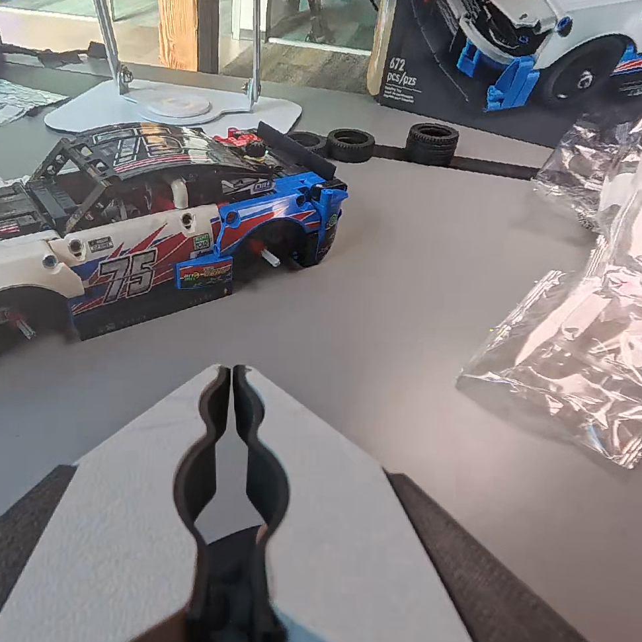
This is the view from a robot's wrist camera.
- Depth reading at the surface at column 16, row 315? Answer in cm. Return JSON.
- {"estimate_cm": 26}
- Tell me which of the surface at column 250, row 57 and the surface at column 100, row 397 sits nearer to the lens. Return JSON.
- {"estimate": "surface at column 100, row 397"}
- Order the surface at column 375, row 416 and the surface at column 23, row 551 by distance to the camera: which is closest? Return JSON.
- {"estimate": "surface at column 23, row 551"}
